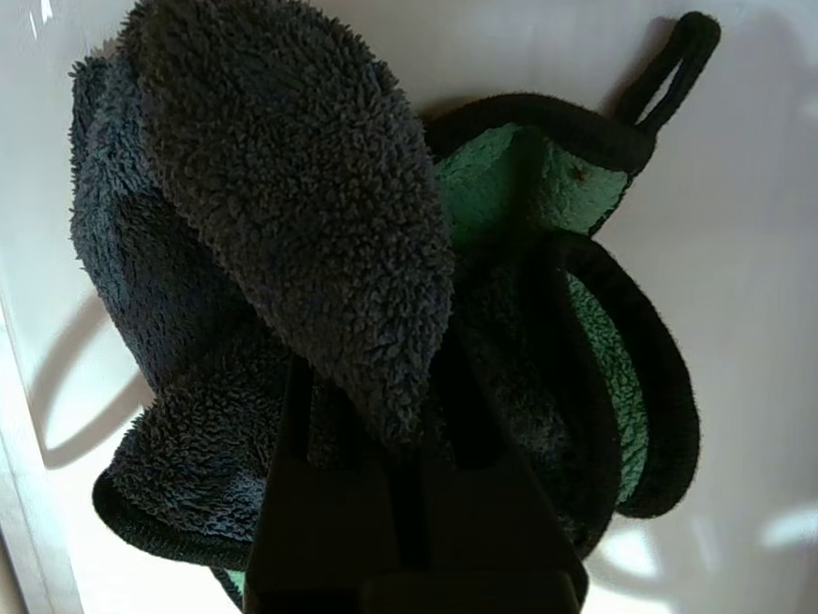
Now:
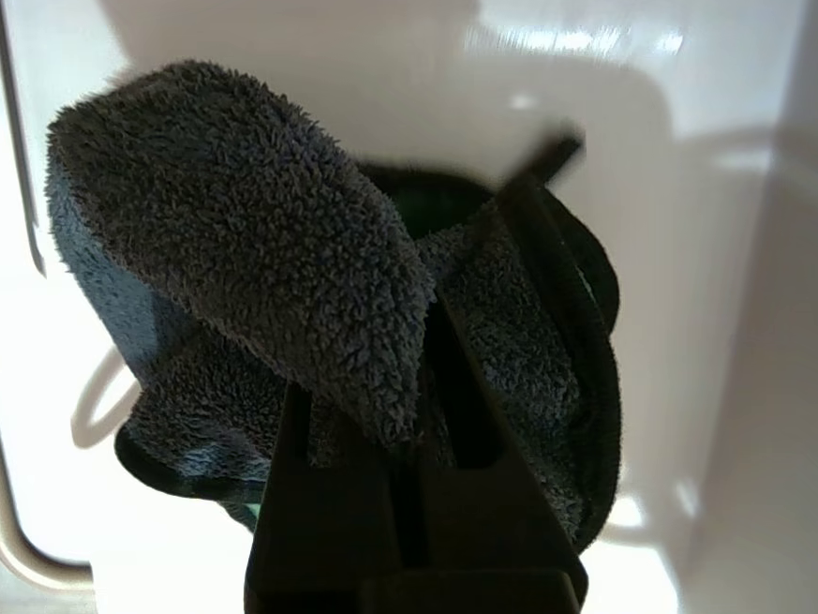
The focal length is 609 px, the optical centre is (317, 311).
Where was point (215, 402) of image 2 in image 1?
moved
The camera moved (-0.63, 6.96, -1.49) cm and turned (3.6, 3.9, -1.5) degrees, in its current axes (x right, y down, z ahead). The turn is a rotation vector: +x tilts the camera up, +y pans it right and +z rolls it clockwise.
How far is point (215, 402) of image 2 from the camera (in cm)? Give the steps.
In image 1: it moved, so can't triangulate
Depth by eye ≈ 12.0 cm
